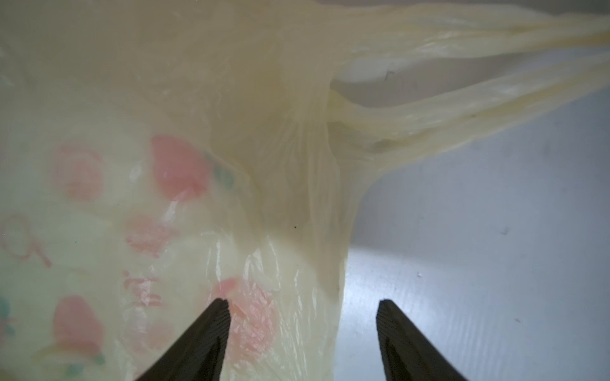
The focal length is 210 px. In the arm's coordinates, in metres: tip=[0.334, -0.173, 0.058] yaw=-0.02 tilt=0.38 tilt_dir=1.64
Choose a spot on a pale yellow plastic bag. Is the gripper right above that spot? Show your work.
Pale yellow plastic bag: at (191, 165)
Spot straight below the gripper: (306, 267)
Error right in the image ≈ -0.071 m
Error up in the image ≈ 0.062 m
Image right, in the arm's axes = (cos(yaw), sin(yaw)) = (cos(-0.02), sin(-0.02)) = (1.000, -0.020)
Image up, in the arm's axes = (-sin(yaw), cos(yaw)) = (0.020, 1.000)
Move = error right * image right + error up * image up = -0.071 * (1.000, -0.020) + 0.062 * (0.020, 1.000) = (-0.070, 0.063) m
Target = tip + move = (0.334, -0.173) + (-0.070, 0.063) = (0.264, -0.110) m
Length of the move = sqrt((-0.070)^2 + 0.063^2) = 0.094 m
Lined up (within 0.02 m)? 0.094 >= 0.02, so no
